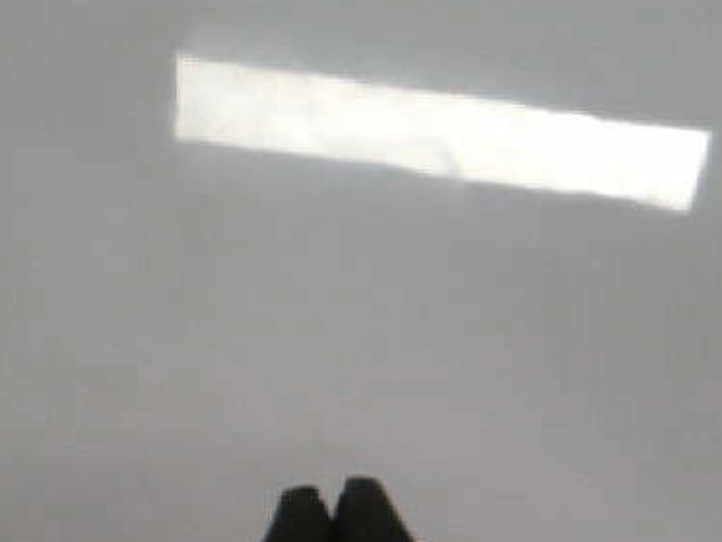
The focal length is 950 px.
Is the separation between point (387, 480) and the camera under 5 inches? Reply YES or NO. -> NO
How far back from the lens is point (202, 496)? Write numbers in words. -> eight inches
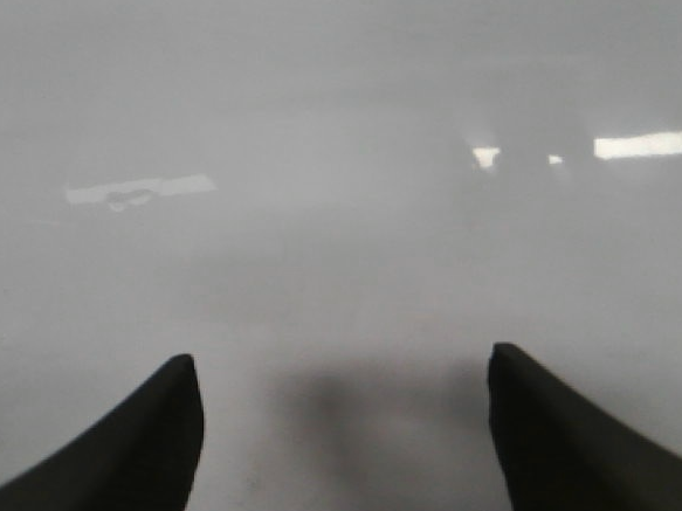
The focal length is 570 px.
Is the separation between point (261, 46) and the camera under 12 inches? Reply YES or NO. -> YES
How far back from the lens is point (661, 402)? Write numbers in words. -> six inches
